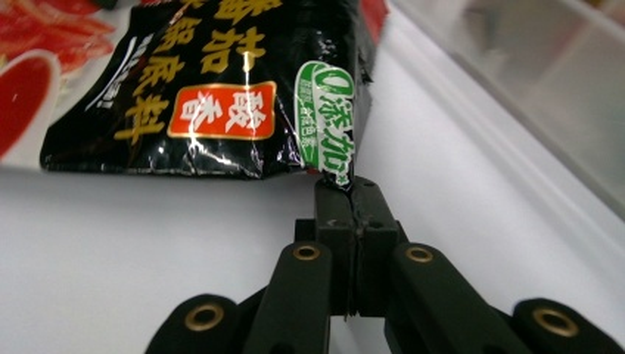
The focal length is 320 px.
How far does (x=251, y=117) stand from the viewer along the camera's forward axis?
0.083 m

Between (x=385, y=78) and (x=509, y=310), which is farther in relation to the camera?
(x=385, y=78)

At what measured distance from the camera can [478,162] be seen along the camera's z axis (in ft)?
0.447

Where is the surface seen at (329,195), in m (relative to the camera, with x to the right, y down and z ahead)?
(0.005, 0.005, 0.086)

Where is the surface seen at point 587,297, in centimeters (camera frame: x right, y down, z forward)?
(9.4, 4.1, 10.9)

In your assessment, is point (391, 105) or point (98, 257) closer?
point (98, 257)

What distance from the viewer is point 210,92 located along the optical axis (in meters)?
0.085

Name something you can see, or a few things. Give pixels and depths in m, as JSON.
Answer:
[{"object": "green label", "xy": [325, 117], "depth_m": 0.083}]

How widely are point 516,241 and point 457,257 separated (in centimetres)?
2.5

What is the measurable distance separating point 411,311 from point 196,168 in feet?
0.202

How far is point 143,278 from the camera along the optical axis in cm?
10.7

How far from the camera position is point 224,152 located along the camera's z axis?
0.269 ft

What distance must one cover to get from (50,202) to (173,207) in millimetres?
46

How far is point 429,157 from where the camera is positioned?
137 mm

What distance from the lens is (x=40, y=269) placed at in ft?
0.352

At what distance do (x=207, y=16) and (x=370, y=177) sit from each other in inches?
3.41

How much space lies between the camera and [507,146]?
0.141 meters

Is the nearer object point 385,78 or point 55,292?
point 55,292
